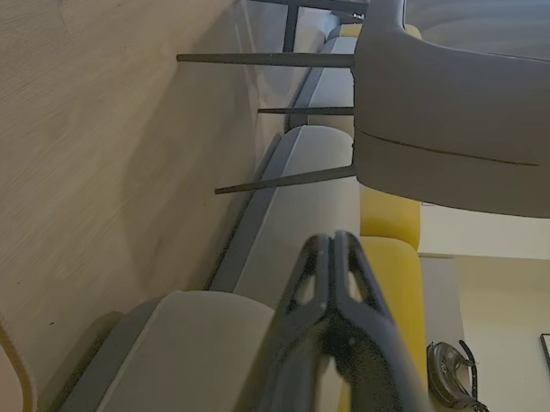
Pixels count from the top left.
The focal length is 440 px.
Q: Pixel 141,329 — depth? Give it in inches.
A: 29.3 inches
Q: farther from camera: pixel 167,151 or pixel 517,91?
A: pixel 167,151
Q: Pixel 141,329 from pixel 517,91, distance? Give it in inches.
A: 33.2 inches
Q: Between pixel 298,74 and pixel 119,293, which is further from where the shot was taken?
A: pixel 298,74
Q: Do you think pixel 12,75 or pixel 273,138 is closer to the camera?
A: pixel 12,75
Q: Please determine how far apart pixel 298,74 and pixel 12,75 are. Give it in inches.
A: 64.9 inches
